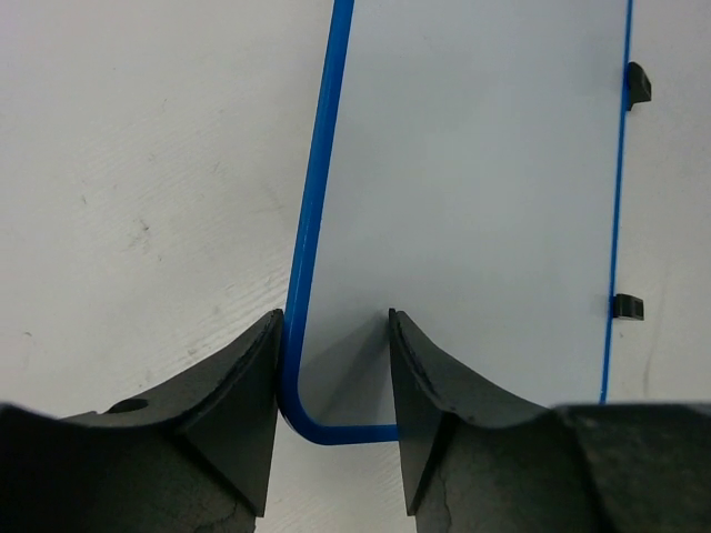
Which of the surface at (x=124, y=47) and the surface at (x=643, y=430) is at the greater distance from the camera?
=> surface at (x=124, y=47)
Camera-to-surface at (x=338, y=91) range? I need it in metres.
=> 0.139
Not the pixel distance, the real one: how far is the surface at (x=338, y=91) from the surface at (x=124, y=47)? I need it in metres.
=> 0.239
